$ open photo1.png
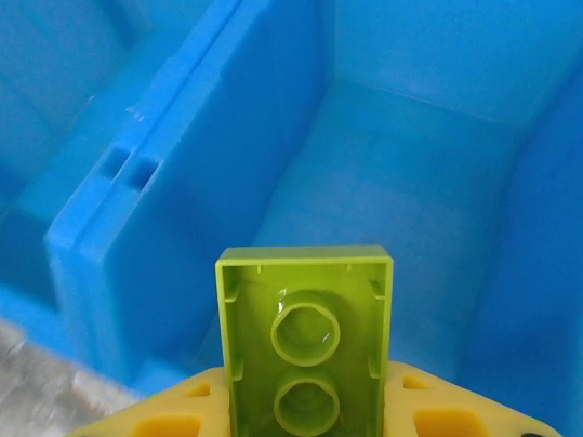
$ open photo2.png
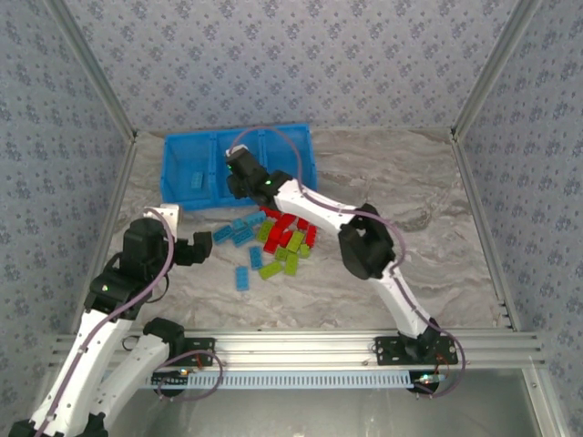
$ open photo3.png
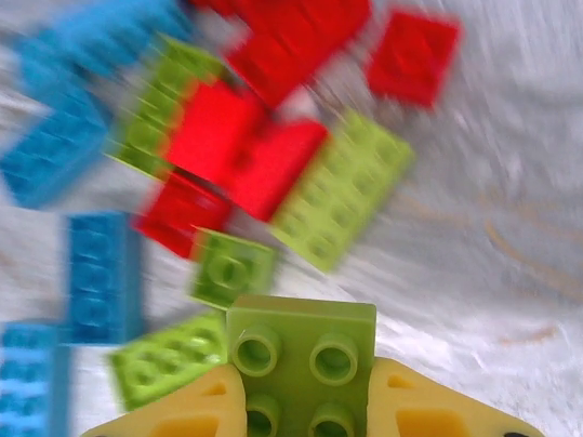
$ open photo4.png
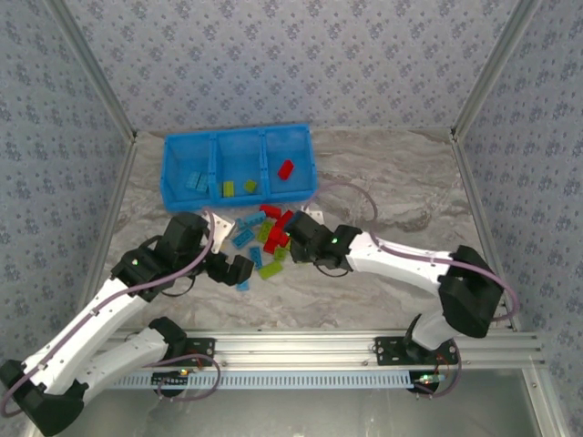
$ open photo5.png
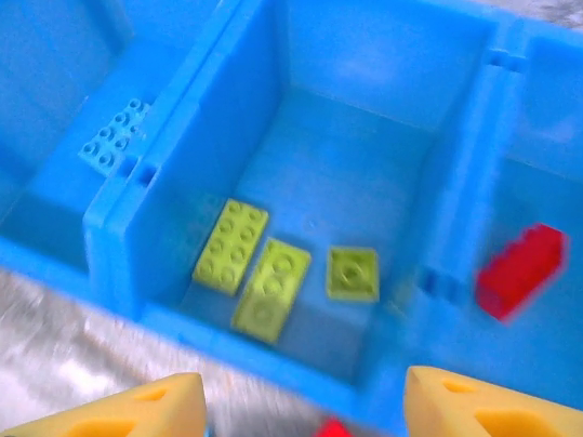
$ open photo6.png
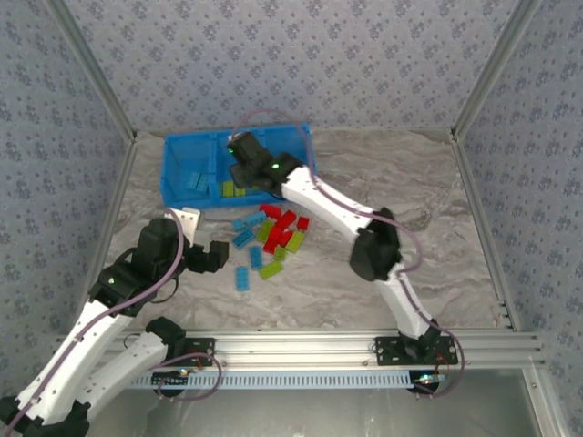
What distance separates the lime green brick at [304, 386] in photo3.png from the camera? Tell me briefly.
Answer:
Looks like 87mm.
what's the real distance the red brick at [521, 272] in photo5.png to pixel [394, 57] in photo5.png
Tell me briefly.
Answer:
My estimate is 164mm.
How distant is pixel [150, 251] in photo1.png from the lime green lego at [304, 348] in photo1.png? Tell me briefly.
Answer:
Close to 88mm.
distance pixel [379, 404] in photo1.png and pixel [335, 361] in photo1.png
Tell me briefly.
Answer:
I'd say 12mm.
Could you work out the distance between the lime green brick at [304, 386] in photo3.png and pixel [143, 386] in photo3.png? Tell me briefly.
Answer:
It comes to 144mm.
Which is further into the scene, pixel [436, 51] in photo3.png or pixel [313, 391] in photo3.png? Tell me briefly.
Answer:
Pixel [436, 51] in photo3.png, it's more distant.
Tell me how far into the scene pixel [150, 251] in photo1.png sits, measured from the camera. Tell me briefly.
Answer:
About 149mm from the camera.
